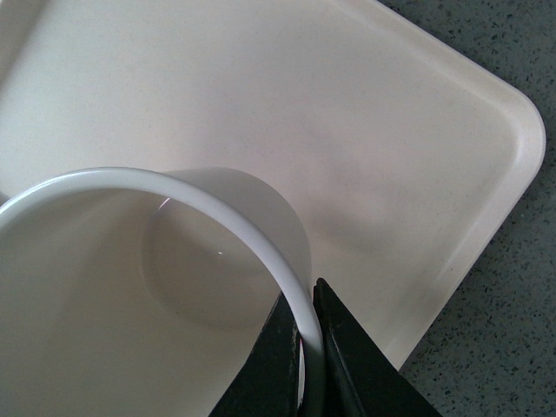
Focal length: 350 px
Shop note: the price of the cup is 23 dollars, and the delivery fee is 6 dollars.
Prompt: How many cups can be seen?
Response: There is one cup.

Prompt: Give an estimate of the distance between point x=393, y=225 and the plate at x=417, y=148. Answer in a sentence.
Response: It comes to 1.9 inches.

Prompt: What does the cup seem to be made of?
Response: The cup seems to be made of smooth plastic or ceramic.

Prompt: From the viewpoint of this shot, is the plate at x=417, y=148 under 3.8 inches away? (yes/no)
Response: No.

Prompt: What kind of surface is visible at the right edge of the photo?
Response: A dark speckled countertop

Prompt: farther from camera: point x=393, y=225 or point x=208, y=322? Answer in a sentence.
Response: My answer is point x=393, y=225.

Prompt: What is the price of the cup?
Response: 23 dollars

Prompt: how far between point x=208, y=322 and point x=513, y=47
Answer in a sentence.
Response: It's about 9.0 inches.

